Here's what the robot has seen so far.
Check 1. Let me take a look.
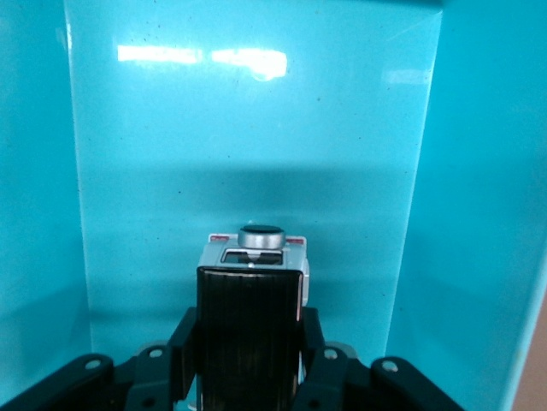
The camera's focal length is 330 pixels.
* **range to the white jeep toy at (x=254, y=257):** 142 millimeters
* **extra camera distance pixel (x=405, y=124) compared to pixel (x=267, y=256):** 73 millimeters
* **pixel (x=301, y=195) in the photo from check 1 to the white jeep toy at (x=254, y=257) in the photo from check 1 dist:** 88 millimeters
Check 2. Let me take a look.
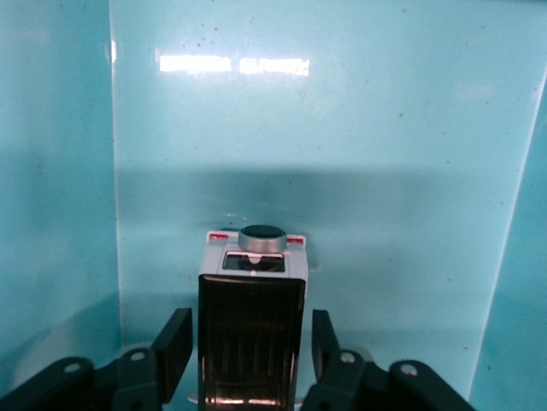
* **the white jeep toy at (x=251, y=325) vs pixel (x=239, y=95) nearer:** the white jeep toy at (x=251, y=325)
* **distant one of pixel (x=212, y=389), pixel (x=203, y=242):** pixel (x=203, y=242)
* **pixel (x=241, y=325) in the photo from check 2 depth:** 137 millimeters
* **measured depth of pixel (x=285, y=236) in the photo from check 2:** 156 millimeters
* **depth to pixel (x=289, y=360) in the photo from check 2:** 142 millimeters
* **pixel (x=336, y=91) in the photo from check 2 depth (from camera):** 167 millimeters
